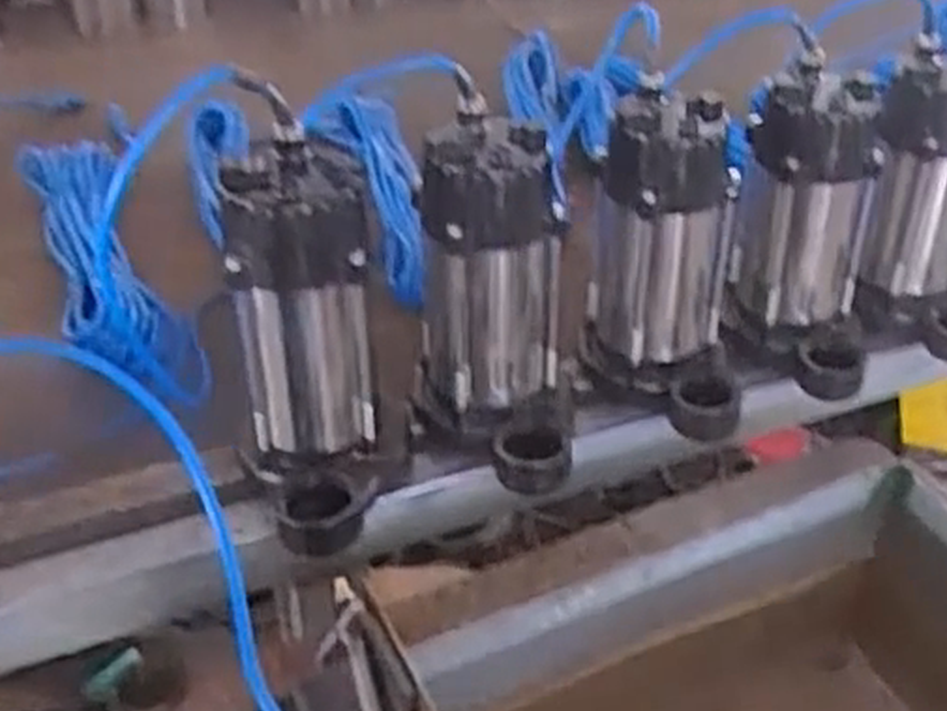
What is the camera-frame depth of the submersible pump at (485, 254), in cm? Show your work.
Edge pixels: (501, 115), (501, 482)
True size across the view ~ 26.7 cm
Apparent size = 482 - 115 = 367 px
Focal length ~ 1120 px
Distance from the camera = focal length * true size / apparent size = 1120 * 26.7 / 367 = 81.5 cm
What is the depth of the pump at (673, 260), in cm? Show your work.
Edge pixels: (677, 93), (677, 431)
True size across the view ~ 25.8 cm
Apparent size = 431 - 93 = 338 px
Distance from the camera = focal length * true size / apparent size = 1120 * 25.8 / 338 = 85.5 cm
